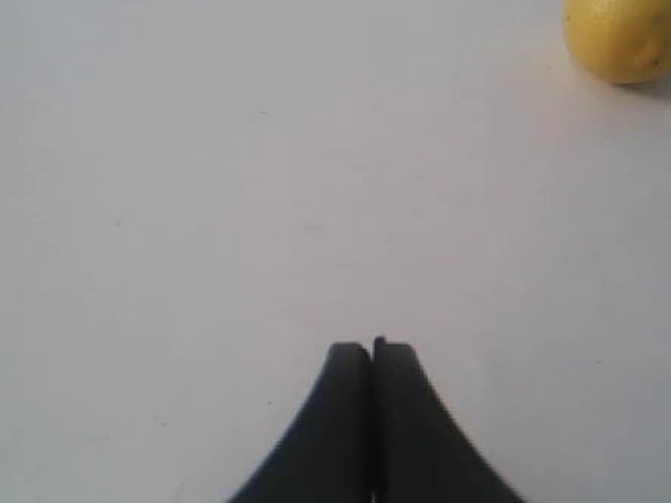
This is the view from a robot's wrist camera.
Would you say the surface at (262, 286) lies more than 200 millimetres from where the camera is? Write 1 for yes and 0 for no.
1

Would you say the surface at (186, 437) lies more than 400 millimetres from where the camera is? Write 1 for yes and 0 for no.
0

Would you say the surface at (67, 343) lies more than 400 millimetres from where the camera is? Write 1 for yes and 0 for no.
0

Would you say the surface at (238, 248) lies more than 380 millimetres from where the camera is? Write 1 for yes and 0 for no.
0

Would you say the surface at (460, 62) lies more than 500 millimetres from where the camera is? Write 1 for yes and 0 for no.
0

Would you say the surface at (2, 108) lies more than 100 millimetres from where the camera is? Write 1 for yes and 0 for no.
1

